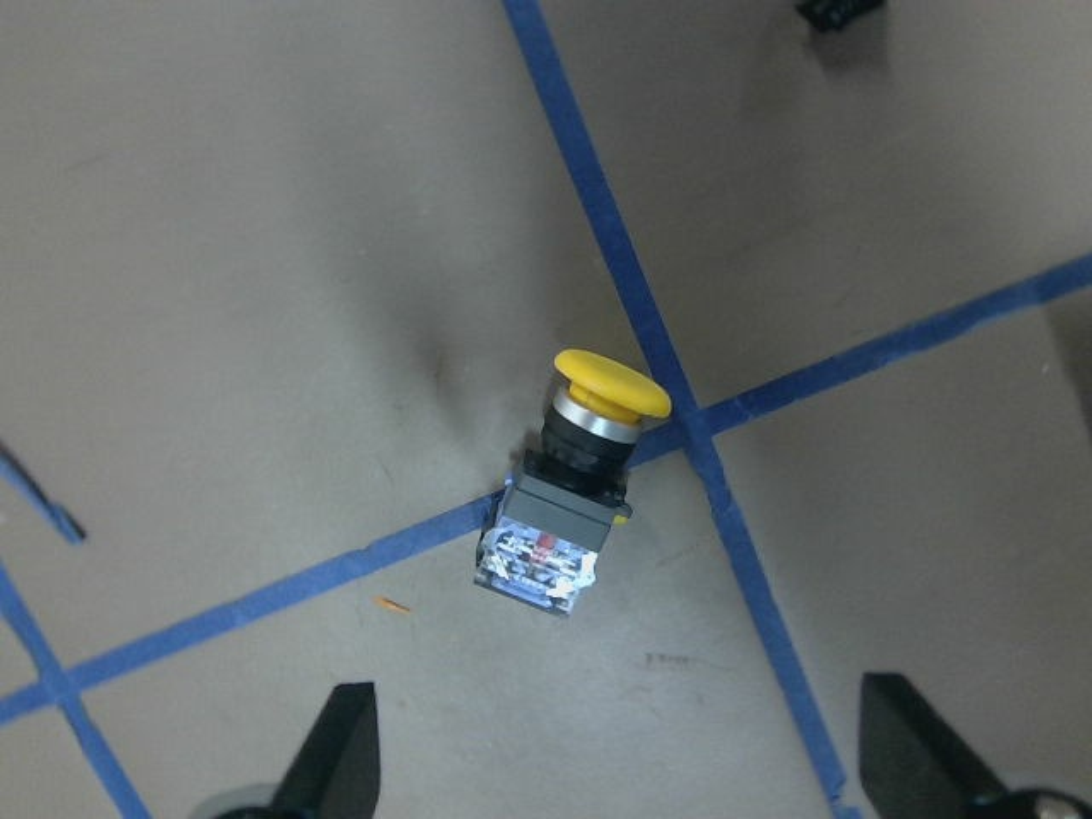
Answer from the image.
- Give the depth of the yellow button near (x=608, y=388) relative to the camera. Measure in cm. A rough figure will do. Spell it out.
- Twenty-three centimetres.
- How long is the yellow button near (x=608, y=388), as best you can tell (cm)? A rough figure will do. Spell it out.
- Four centimetres.
